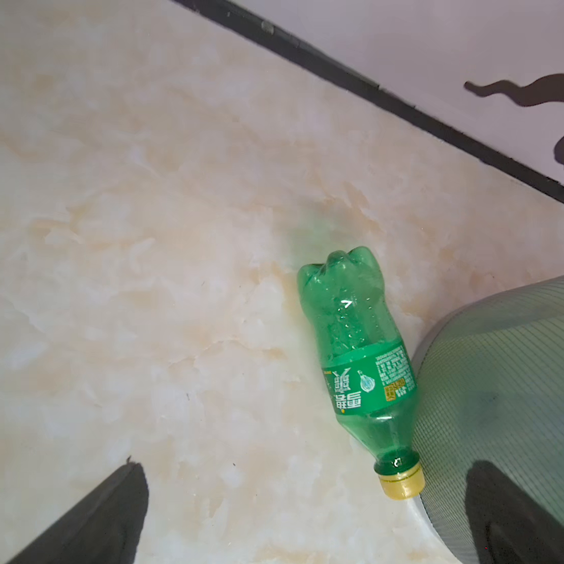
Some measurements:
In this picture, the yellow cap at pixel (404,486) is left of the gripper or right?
right
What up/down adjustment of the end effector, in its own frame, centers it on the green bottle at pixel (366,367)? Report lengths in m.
0.053 m down
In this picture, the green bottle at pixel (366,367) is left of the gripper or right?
right
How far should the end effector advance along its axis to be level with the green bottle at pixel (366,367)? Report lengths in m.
0.114 m
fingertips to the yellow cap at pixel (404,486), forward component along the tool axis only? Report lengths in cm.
8.6 cm
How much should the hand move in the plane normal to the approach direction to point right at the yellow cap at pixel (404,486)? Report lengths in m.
0.069 m right and 0.124 m down
